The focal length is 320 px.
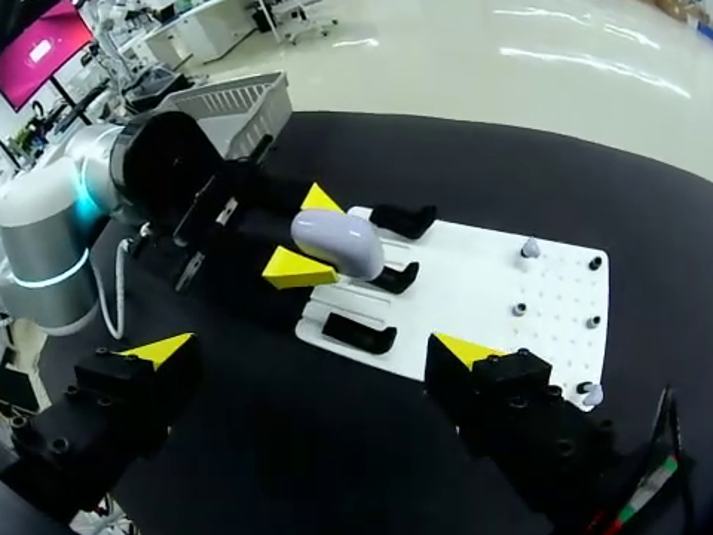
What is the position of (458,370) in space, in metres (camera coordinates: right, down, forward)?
(0.034, 0.035, 0.097)

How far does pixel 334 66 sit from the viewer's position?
80.04 inches

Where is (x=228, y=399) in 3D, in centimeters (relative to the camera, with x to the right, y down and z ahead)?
(-12.5, 13.7, 28.0)

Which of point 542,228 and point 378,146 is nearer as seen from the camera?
point 542,228

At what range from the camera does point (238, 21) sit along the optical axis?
2824mm

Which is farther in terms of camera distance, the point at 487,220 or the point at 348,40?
the point at 348,40

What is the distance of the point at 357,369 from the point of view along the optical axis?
0.891 feet

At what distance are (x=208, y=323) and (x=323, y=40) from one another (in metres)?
2.960

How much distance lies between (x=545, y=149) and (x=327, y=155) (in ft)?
0.974

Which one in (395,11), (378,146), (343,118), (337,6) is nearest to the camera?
(378,146)

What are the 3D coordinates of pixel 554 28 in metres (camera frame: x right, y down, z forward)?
(1.877, -2.008, 1.767)

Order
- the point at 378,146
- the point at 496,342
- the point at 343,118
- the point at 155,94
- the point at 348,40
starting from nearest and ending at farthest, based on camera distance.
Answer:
the point at 496,342 → the point at 378,146 → the point at 343,118 → the point at 155,94 → the point at 348,40

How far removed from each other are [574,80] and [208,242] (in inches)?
90.78

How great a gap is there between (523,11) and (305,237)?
11.643 feet

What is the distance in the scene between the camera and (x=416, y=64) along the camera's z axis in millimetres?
1813

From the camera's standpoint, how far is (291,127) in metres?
0.462

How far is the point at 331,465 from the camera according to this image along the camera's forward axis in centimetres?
23.4

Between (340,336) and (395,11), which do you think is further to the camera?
(395,11)

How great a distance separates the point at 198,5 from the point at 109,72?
5.411ft

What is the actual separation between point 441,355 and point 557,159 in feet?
1.136

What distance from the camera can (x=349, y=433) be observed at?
0.246 m

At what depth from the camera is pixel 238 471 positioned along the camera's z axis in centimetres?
24.2

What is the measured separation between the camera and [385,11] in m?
2.466
